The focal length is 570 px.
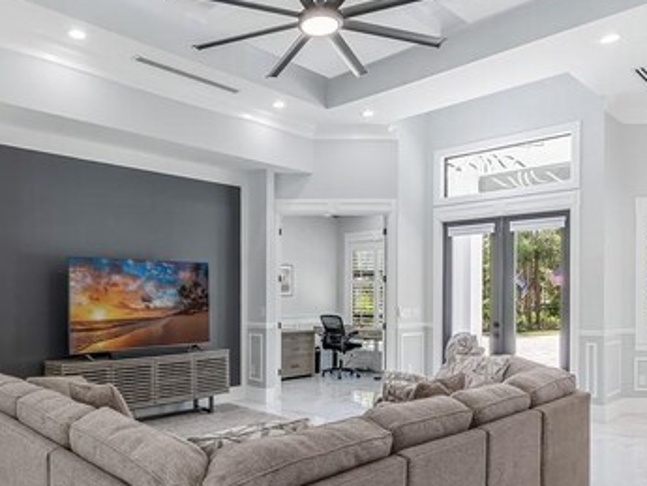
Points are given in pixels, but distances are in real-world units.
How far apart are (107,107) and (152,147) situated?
797 mm

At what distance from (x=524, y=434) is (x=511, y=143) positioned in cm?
458

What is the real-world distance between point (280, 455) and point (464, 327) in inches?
231

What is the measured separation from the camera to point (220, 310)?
6.62 meters

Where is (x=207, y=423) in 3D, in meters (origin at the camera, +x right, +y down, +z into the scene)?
(-1.17, 1.81, 5.51)

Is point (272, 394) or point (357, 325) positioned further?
point (357, 325)

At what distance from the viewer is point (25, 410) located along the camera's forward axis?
91.2 inches

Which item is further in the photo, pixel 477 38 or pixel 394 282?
pixel 394 282

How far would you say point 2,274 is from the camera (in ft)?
15.9

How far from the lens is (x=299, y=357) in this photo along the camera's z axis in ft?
28.2

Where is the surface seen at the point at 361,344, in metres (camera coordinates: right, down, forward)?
(0.55, 1.59, 8.88)

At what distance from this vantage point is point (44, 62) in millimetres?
4395

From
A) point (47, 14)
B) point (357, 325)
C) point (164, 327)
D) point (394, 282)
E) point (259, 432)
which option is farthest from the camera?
point (357, 325)

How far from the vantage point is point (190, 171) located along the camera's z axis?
6359 millimetres

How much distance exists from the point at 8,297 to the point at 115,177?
1.59 m

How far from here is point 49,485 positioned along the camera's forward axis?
1.95 meters

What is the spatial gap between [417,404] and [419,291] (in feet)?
16.0

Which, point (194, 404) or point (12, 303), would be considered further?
point (194, 404)

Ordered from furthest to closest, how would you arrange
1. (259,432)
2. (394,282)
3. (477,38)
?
(394,282) → (477,38) → (259,432)

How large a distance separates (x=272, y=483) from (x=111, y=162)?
478cm

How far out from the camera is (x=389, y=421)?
214 cm

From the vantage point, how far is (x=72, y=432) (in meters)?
1.96

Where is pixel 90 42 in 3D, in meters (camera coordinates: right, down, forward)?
(-1.75, -1.49, 4.24)
